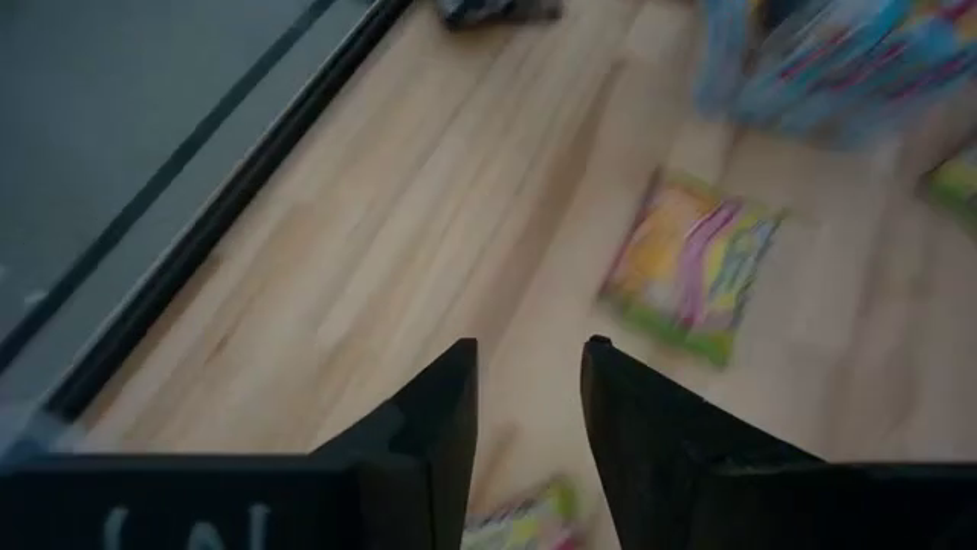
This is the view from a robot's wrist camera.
Q1. Straight-line distance, gripper fingertips to the yellow-green Chili Shrimp packet seen at (x=680, y=277)? Report lengths in millimeters.
A1. 295 mm.

